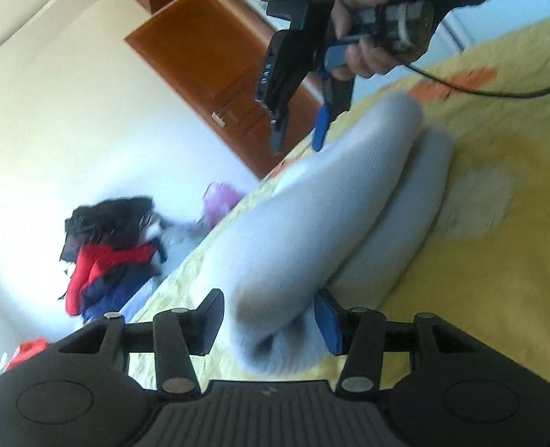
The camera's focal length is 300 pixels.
In this picture, how far from the camera is the yellow bed cover at pixel x=517, y=277? I need it in centimeters. A rough figure will do.
=> 11 cm.
i need the depth for the wooden wardrobe at pixel x=207, y=54
I need it in centimeters. A rough figure will do.
=> Roughly 228 cm.
Tell me how far into the scene pixel x=517, y=201 sits, measured from the camera. I need it in centimeters. A rough figure will do.
=> Close to 14 cm.
what depth is pixel x=8, y=191 at
I need it in centimeters. A rough figure will do.
=> About 188 cm from the camera.
